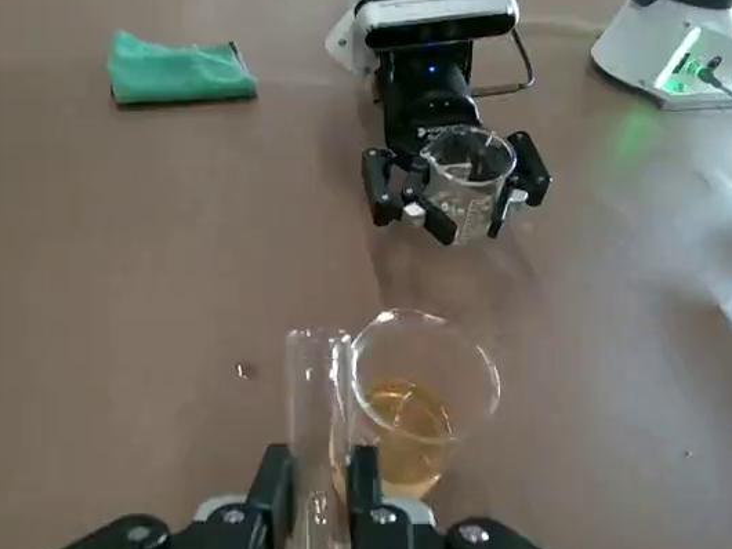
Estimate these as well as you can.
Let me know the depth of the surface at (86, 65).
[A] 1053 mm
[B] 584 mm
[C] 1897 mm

[B] 584 mm

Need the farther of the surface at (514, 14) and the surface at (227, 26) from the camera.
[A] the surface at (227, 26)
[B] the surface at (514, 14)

[A] the surface at (227, 26)

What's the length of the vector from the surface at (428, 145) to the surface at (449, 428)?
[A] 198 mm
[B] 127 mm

[A] 198 mm

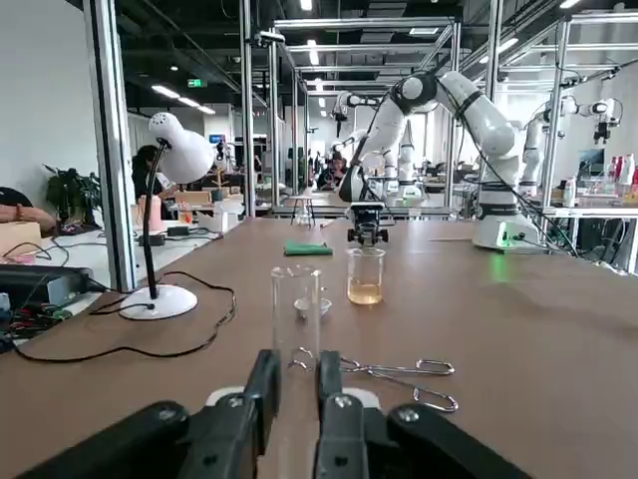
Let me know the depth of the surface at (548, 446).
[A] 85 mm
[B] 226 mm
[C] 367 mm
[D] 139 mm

[C] 367 mm

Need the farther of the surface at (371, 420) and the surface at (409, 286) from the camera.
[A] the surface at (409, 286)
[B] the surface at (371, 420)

[A] the surface at (409, 286)

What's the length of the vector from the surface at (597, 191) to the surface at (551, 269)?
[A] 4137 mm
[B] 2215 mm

[B] 2215 mm

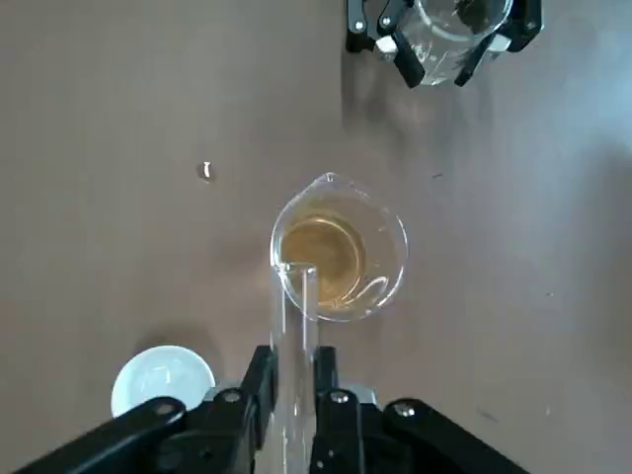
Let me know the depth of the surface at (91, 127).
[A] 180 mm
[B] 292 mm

[B] 292 mm

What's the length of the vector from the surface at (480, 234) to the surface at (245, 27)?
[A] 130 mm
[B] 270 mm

[B] 270 mm

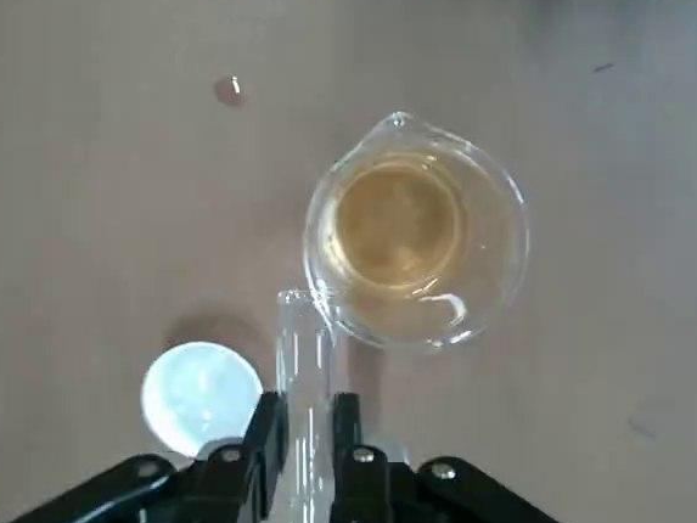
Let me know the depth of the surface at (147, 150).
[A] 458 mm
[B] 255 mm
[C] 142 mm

[B] 255 mm

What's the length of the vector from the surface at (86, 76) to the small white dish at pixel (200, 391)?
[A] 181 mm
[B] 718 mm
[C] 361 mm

[A] 181 mm

